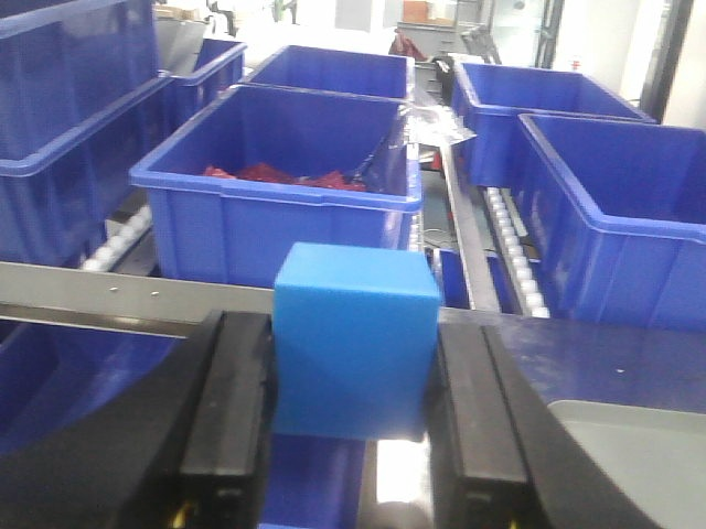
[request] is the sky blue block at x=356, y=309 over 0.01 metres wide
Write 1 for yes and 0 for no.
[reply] 1
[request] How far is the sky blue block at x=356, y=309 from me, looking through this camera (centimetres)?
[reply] 10.6
